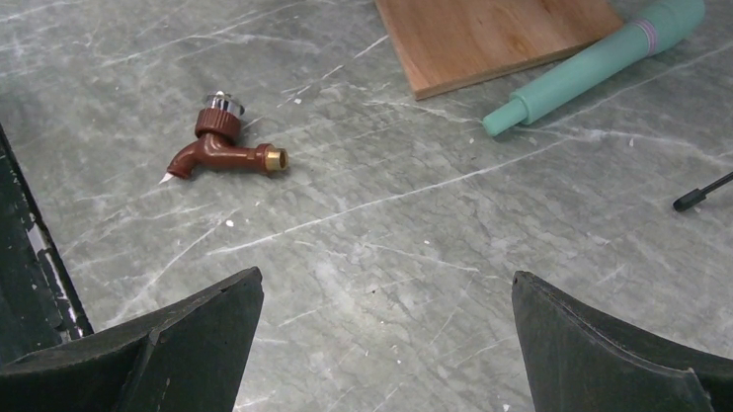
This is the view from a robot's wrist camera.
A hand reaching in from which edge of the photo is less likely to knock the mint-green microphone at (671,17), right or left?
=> Left.
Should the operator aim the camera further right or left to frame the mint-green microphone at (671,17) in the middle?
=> Right.
